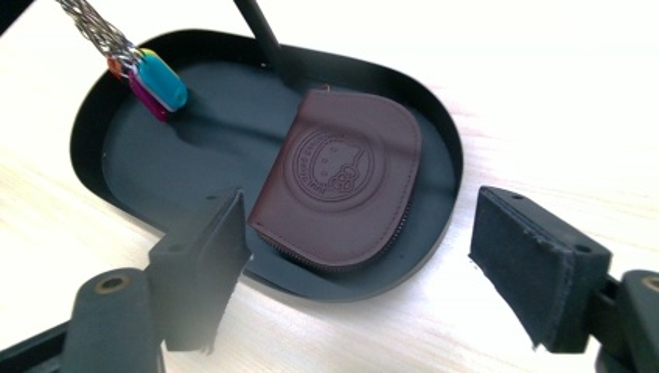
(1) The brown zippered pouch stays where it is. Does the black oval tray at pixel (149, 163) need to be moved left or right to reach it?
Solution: right
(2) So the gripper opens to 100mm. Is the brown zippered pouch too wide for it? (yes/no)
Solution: no
